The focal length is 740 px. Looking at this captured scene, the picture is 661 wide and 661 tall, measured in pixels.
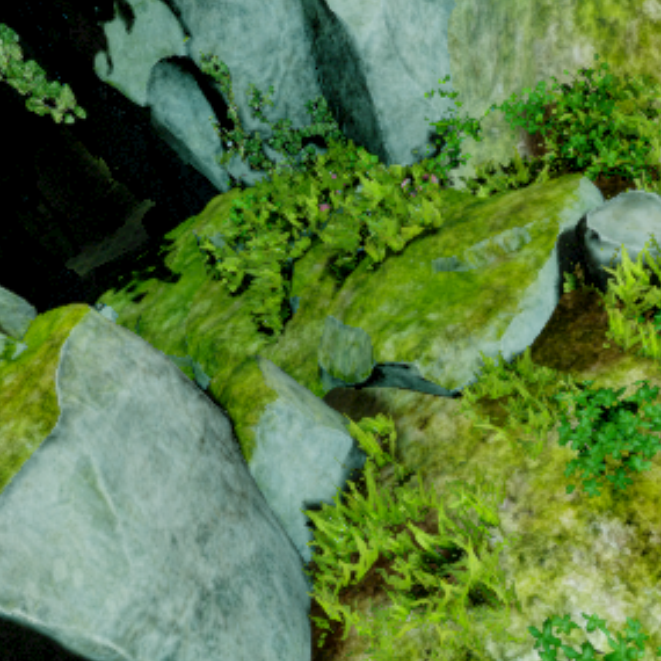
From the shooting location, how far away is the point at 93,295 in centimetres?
1439

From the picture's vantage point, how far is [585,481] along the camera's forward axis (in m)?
4.84

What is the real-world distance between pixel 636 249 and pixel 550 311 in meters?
0.85

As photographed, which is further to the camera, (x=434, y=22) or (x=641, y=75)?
(x=434, y=22)

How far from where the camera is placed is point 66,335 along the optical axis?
400cm

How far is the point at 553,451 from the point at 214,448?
2.17m

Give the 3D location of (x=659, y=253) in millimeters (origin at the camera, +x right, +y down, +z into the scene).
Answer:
(2199, -574, 5510)

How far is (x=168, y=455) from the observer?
418 cm

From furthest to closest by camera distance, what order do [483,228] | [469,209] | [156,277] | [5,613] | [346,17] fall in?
1. [156,277]
2. [346,17]
3. [469,209]
4. [483,228]
5. [5,613]

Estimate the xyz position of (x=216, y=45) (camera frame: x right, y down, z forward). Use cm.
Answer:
(-150, -375, 921)

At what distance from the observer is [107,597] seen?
358 centimetres

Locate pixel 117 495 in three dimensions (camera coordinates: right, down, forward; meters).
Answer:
(-1.08, 0.80, 3.72)

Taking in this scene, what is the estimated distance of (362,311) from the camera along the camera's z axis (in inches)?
277

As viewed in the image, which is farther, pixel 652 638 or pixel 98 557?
pixel 652 638

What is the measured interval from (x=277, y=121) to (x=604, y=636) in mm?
7276

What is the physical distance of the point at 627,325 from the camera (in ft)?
17.1

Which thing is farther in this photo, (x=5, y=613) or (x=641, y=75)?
(x=641, y=75)

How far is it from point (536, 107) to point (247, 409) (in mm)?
4880

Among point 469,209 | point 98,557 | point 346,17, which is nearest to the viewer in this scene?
point 98,557

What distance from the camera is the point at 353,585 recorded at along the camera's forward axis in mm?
5068

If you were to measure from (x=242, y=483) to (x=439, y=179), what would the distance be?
5349 mm

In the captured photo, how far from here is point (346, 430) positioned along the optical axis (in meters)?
6.12

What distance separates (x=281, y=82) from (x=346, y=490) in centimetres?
565
